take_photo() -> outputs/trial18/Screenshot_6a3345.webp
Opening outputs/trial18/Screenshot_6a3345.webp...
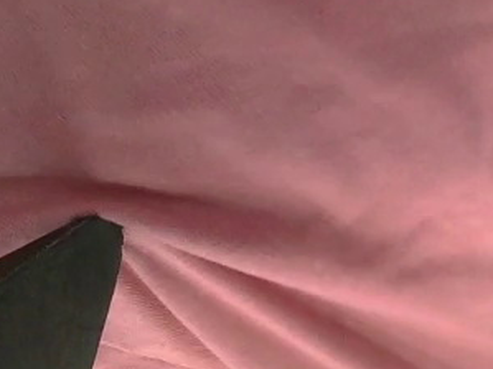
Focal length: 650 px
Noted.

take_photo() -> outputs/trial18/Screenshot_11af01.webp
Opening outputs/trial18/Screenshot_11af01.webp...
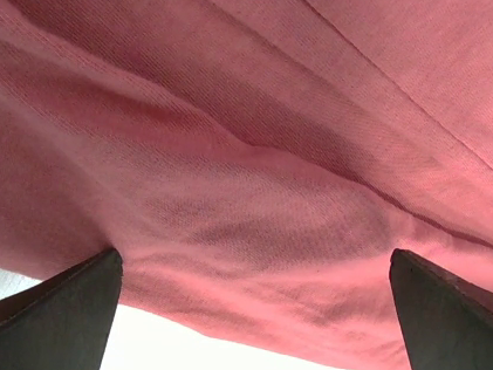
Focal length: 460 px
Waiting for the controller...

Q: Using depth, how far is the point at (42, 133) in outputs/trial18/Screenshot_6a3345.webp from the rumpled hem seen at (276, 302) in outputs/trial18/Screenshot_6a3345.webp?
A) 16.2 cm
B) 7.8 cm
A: B
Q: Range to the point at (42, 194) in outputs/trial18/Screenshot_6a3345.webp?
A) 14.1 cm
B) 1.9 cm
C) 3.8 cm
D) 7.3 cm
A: A
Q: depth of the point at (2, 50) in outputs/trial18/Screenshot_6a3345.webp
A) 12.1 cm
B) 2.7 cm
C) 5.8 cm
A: A
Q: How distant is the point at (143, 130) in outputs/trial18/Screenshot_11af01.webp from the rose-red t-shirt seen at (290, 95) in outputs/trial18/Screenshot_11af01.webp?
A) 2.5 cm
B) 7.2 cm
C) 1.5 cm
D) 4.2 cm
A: D
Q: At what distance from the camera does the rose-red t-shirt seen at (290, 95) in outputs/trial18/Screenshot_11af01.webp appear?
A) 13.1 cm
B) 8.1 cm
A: A
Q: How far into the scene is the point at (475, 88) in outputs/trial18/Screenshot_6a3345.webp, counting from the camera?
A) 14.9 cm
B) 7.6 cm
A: A
